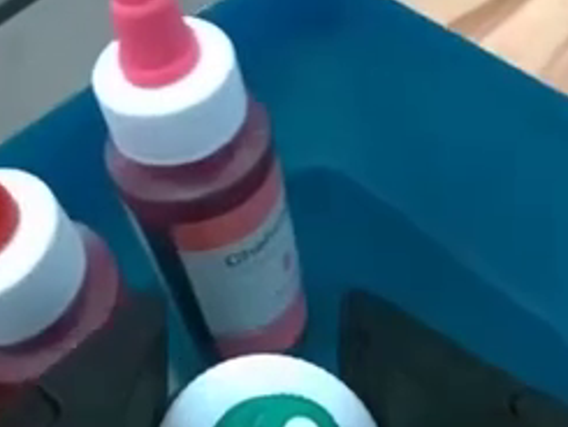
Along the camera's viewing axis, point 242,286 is 16.6 centimetres out.
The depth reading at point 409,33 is 18.2 centimetres.
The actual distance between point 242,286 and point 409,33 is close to 7.2 centimetres.
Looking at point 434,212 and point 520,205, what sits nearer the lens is point 520,205.
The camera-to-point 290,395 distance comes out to 8.3 centimetres.
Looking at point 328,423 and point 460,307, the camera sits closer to point 328,423.
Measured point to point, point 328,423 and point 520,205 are 11.9 centimetres apart.
